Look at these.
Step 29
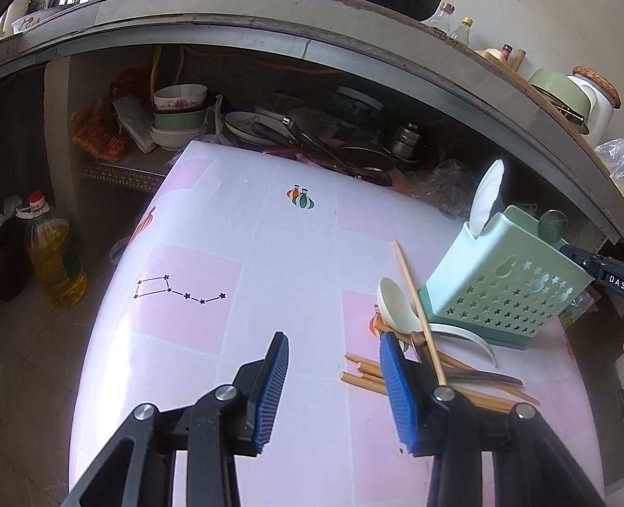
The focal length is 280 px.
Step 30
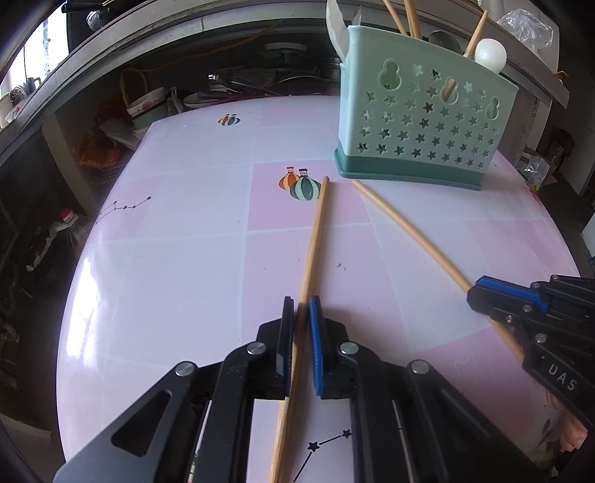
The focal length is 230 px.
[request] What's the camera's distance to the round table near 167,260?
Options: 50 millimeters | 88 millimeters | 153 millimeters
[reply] 153 millimeters
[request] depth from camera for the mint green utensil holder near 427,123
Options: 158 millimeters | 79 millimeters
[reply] 158 millimeters
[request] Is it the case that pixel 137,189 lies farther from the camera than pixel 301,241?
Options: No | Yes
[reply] Yes
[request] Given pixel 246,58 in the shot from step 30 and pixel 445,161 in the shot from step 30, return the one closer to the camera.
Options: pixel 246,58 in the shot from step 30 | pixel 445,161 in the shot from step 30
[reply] pixel 445,161 in the shot from step 30
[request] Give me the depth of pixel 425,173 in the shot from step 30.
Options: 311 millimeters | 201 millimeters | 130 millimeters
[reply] 201 millimeters
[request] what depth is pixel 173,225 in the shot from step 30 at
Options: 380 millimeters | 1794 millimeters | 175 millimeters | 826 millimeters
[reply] 175 millimeters
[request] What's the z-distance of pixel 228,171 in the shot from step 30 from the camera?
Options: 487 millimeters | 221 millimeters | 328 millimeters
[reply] 221 millimeters
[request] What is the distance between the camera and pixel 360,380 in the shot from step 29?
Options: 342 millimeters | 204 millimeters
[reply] 204 millimeters
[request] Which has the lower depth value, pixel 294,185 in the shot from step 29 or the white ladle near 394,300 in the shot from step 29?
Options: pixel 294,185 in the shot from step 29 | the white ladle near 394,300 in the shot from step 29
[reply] the white ladle near 394,300 in the shot from step 29
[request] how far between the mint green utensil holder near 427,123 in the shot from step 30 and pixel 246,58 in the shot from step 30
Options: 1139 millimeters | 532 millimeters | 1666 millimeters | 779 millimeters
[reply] 779 millimeters
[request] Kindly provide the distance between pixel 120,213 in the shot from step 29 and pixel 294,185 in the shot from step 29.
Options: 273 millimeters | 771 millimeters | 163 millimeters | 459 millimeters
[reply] 771 millimeters
